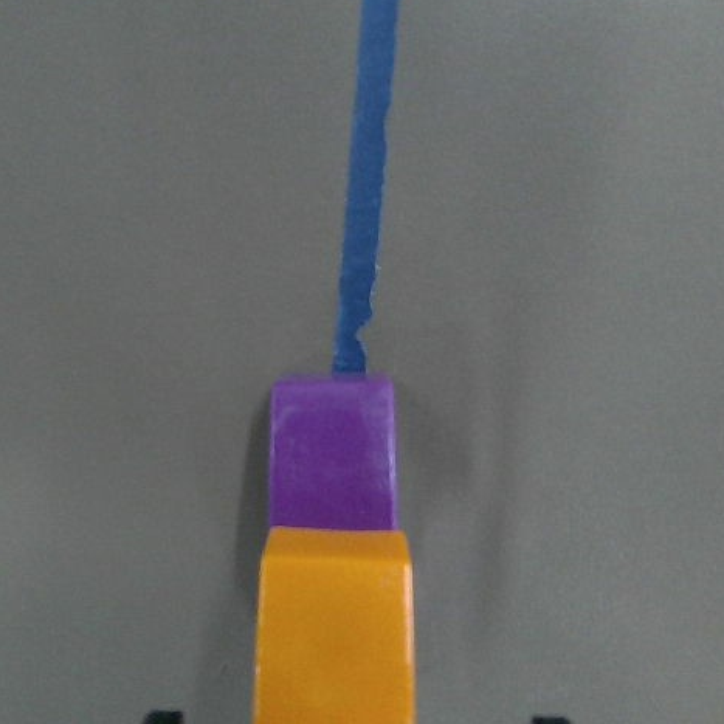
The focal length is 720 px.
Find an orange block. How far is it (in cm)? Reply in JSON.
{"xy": [334, 622], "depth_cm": 14.0}
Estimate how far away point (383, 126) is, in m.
0.195
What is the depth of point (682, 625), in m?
0.200
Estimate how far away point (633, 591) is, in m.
0.200
